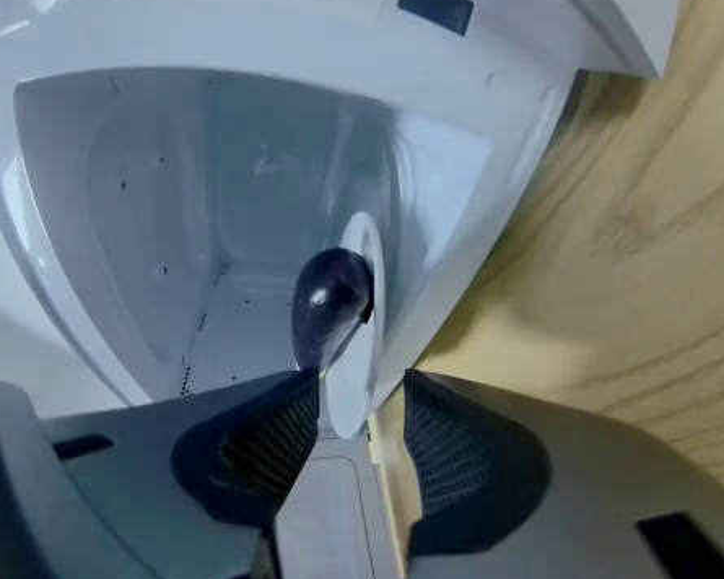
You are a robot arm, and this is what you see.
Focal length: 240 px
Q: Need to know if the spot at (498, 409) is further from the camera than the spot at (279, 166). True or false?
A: false
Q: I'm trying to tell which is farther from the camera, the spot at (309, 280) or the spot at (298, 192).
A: the spot at (298, 192)
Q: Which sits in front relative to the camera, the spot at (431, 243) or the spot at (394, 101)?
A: the spot at (394, 101)
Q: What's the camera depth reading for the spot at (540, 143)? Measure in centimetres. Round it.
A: 8 cm
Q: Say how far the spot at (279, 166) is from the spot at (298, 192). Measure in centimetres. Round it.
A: 5 cm
